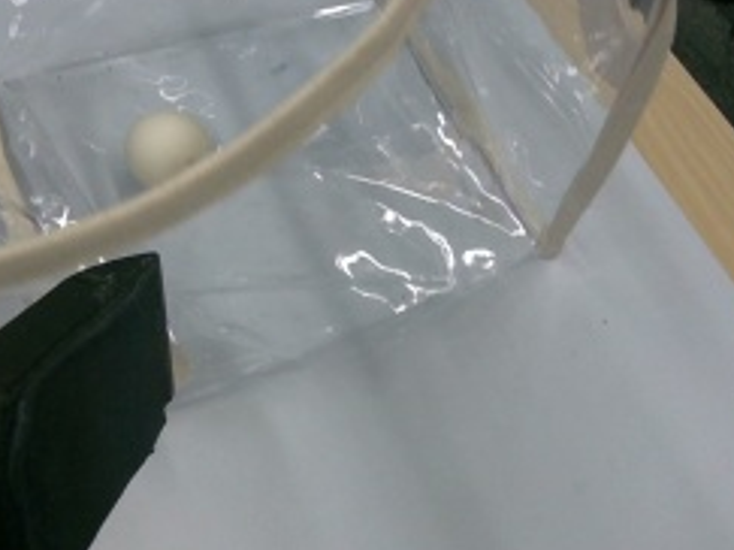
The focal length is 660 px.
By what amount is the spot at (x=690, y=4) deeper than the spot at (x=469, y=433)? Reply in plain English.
Compared with the spot at (x=469, y=433), the spot at (x=690, y=4) is farther from the lens by 1.076 m.
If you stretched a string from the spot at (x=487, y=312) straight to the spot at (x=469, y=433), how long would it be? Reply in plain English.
As the crow flies, the spot at (x=487, y=312) to the spot at (x=469, y=433) is 0.062 m.
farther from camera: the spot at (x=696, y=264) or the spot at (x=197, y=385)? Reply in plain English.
Between the spot at (x=696, y=264) and the spot at (x=197, y=385), the one lying at greater depth is the spot at (x=696, y=264).
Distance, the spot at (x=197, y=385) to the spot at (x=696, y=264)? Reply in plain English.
Straight-line distance, the spot at (x=197, y=385) to the spot at (x=696, y=264): 0.271 m.
